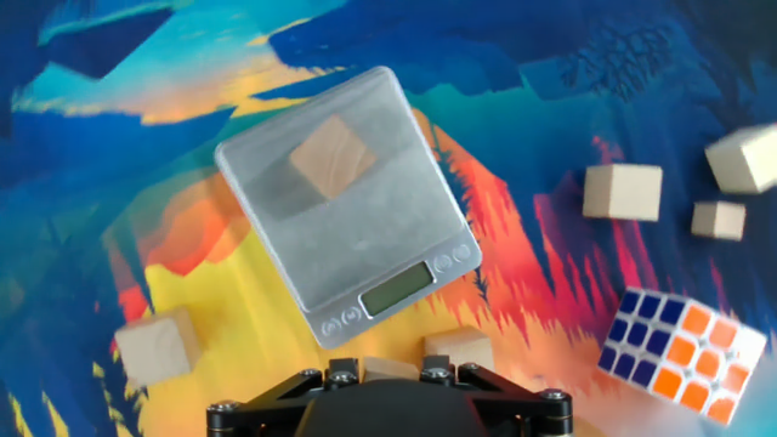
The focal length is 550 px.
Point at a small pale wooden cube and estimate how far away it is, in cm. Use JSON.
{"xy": [158, 344], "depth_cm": 27.1}
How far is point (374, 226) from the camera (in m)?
0.303
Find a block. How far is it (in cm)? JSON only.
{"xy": [681, 351], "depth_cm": 29.0}
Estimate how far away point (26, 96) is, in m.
0.283
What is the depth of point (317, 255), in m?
0.299
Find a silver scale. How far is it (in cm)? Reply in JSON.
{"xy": [368, 248], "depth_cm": 30.3}
